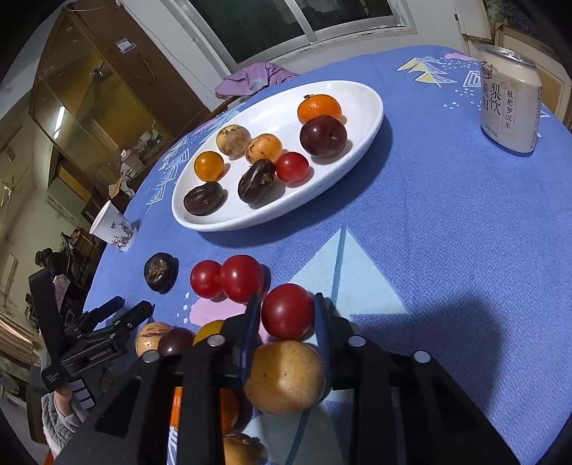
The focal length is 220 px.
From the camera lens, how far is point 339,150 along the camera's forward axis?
0.555 ft

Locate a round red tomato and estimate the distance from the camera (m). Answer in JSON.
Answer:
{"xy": [286, 311], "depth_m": 0.110}

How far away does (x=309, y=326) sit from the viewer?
0.116m

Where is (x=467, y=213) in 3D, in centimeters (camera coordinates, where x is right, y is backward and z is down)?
(12.1, -11.0, -2.1)

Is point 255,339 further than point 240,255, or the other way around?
point 240,255

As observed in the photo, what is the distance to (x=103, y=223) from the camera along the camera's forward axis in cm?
28.0

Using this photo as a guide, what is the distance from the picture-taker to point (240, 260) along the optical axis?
0.142 meters

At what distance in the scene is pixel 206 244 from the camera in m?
0.215

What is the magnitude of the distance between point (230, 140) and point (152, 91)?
1.137 meters

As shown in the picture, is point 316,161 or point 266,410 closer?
point 266,410

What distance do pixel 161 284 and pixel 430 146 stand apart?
11.53 inches

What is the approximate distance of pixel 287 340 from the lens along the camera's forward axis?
114 mm

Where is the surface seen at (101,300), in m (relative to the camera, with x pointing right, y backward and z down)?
(-0.349, -0.293, 0.106)

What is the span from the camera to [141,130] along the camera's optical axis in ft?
3.981

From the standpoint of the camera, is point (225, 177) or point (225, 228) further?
point (225, 177)

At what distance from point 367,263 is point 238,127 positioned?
230 mm

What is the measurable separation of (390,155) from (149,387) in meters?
0.216

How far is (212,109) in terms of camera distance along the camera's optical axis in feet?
4.058
